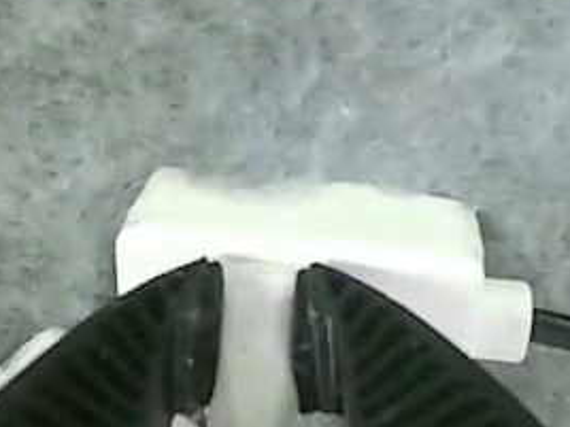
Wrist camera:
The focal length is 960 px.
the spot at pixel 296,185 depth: 0.136 m.
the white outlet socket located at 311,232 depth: 0.129 m.
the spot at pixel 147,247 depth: 0.135 m.
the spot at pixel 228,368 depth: 0.125 m.
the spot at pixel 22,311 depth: 0.156 m.
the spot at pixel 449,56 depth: 0.122 m.
